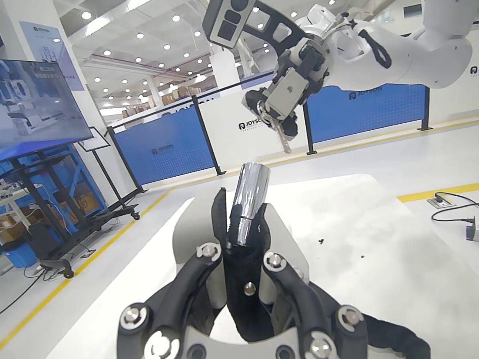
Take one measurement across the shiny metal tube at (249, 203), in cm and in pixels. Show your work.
True span ≈ 1.7 cm
Edge pixels: (234, 200), (260, 206)
Apparent span = √((260 - 234)² + (206 - 200)²) = 27 px
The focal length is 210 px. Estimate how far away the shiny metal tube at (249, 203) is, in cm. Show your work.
Depth = focal length × true span / apparent span = 210 × 1.7 / 27 = 13.2 cm
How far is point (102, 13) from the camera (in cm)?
341.7
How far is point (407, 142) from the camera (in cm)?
230.6
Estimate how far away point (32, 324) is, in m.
1.287
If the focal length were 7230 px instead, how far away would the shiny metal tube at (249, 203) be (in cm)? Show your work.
Depth = focal length × true span / apparent span = 7230 × 1.7 / 27 = 455.2 cm
